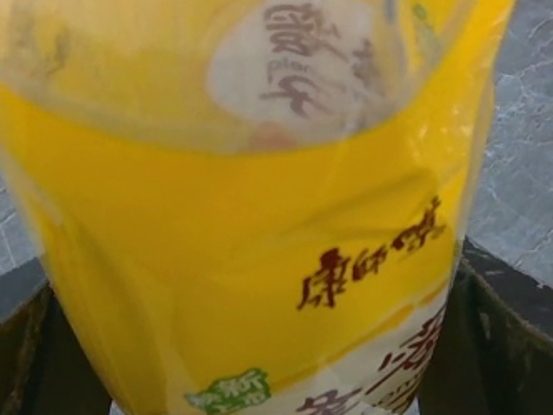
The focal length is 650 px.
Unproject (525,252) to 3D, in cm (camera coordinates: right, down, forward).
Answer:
(9.2, 1.6, 24.3)

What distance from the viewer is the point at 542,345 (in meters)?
0.08

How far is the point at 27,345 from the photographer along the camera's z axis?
0.09 m

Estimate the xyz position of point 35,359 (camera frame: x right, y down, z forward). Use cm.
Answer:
(-3.3, 2.1, 9.3)

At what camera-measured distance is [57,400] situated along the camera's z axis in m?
0.10

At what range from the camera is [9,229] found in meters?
0.26

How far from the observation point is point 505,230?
24.7 centimetres

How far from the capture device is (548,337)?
0.08 meters

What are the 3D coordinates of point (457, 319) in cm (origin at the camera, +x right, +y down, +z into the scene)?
(2.9, 1.8, 10.7)

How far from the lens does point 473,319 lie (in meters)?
0.10

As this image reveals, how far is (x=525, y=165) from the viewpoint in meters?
0.26

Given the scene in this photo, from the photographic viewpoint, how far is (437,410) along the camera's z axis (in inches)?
4.83
